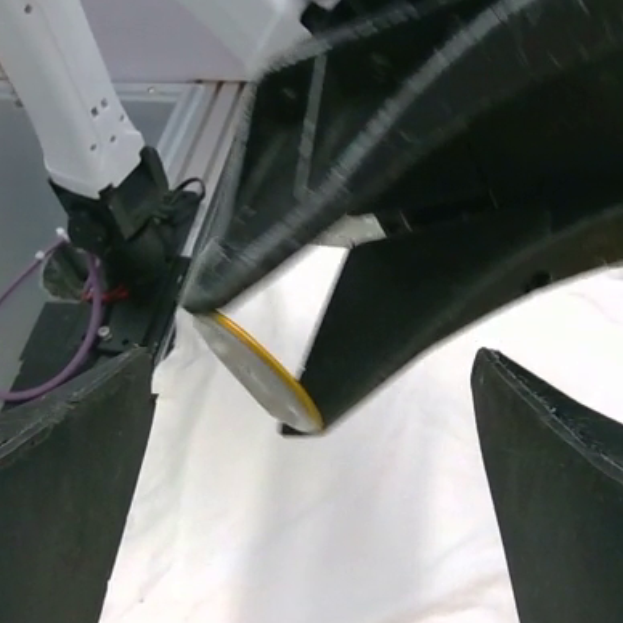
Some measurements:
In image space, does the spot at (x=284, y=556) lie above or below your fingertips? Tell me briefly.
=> The spot at (x=284, y=556) appears below the fingertips in the photo.
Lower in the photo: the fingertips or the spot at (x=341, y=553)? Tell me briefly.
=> In the photo, the spot at (x=341, y=553) appears lower than the fingertips.
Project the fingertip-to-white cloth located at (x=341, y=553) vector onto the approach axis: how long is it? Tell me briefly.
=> 60mm.
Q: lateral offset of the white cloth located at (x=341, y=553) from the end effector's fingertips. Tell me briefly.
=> 10mm to the right, approximately.
